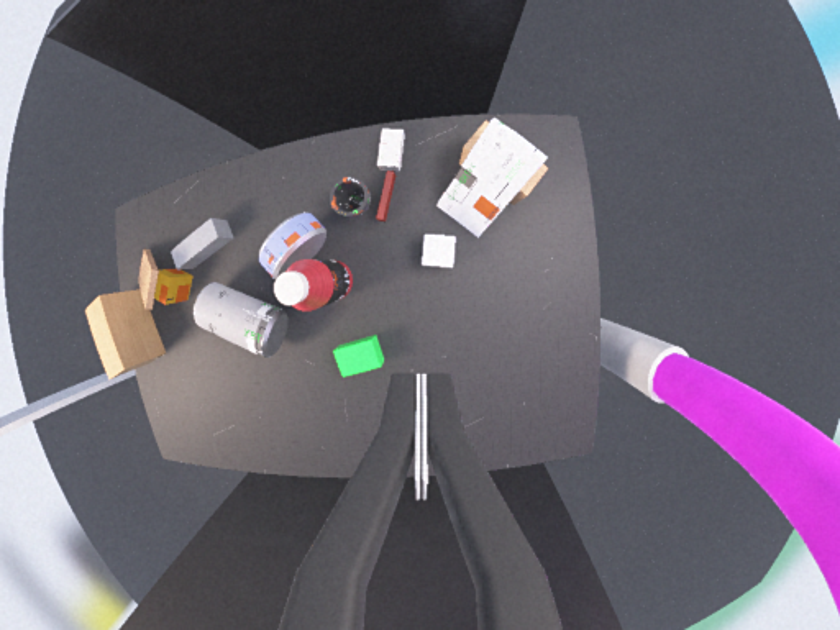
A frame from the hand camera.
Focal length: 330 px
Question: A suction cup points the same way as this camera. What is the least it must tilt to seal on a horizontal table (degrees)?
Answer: 9 degrees

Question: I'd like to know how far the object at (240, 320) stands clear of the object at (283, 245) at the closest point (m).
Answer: 0.04 m

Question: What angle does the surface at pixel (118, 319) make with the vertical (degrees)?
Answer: 0 degrees

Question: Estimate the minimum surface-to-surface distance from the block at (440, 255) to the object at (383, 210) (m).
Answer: 0.05 m

